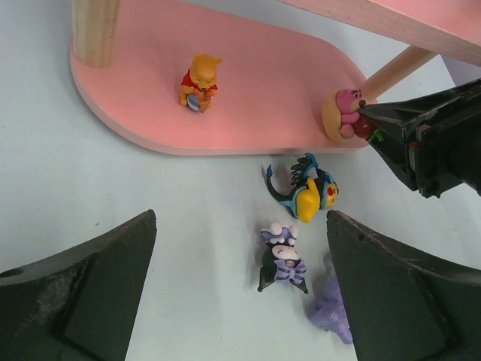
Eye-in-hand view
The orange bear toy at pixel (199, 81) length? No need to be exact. My estimate is 49 millimeters.
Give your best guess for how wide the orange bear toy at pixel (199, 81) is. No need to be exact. Looks like 30 millimeters.
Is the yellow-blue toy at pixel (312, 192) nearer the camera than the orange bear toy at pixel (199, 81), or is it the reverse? The orange bear toy, it seems.
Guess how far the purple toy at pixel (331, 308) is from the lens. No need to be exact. Somewhere near 266 millimeters.
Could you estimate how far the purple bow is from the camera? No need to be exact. The camera is 256 millimeters from the purple bow.
